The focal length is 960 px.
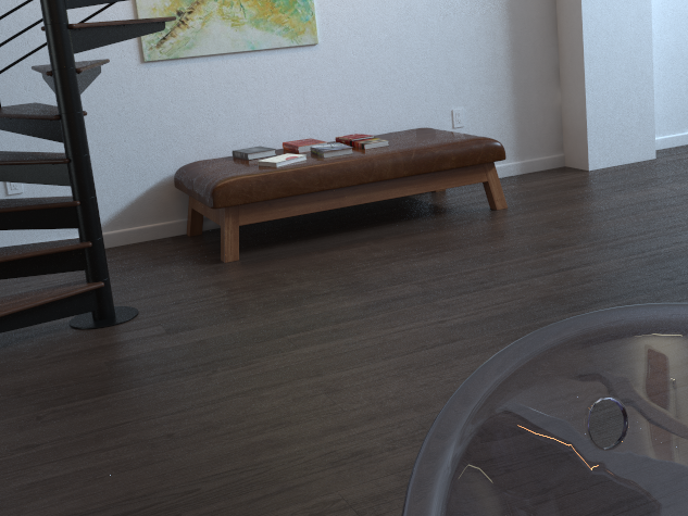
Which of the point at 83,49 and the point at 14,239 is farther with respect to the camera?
the point at 14,239

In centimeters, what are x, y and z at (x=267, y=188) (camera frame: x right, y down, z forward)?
(-41, -37, 519)

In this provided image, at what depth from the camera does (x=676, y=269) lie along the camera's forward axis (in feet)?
13.9

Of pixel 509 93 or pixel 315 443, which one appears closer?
pixel 315 443

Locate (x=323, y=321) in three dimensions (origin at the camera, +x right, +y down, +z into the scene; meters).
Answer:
(-0.08, 0.26, 4.06)

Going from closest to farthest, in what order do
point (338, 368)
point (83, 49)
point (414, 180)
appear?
1. point (338, 368)
2. point (83, 49)
3. point (414, 180)

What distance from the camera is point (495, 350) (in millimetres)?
3517

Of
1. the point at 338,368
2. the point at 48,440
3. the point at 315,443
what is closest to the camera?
the point at 315,443

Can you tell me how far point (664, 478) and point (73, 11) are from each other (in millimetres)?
5325

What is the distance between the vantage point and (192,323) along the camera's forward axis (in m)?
4.22

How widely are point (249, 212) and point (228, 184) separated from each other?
0.21m

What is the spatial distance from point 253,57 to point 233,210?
1.24 m

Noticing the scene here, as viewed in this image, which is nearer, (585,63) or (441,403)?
(441,403)

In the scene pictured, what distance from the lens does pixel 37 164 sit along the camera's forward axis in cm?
431

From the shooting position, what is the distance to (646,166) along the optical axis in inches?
262

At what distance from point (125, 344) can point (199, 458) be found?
123cm

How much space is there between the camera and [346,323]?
4003 millimetres

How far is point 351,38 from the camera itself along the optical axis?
616 centimetres

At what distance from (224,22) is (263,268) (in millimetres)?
1726

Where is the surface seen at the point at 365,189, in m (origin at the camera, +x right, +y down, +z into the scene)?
(0.12, -0.39, 5.46)

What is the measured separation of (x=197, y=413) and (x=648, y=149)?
15.4 ft

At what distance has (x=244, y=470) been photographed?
9.22 ft

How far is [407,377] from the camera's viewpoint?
3358mm
